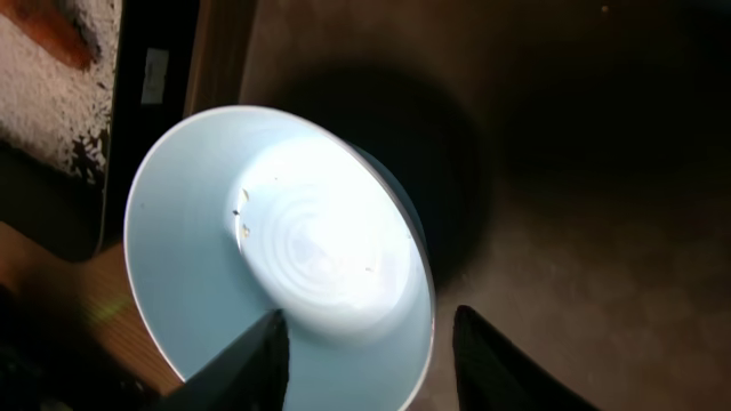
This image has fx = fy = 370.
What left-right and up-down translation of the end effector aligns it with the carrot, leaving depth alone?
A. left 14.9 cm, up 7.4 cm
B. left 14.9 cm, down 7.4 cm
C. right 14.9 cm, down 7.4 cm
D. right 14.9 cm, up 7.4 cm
A
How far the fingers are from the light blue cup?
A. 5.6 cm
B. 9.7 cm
B
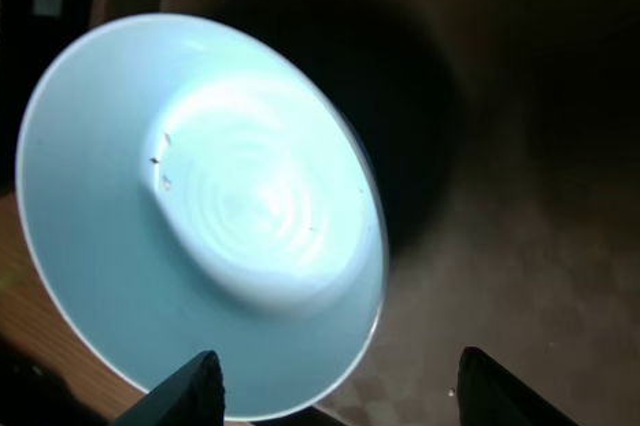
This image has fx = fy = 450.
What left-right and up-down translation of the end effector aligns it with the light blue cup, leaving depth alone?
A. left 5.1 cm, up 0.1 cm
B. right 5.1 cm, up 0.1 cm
A
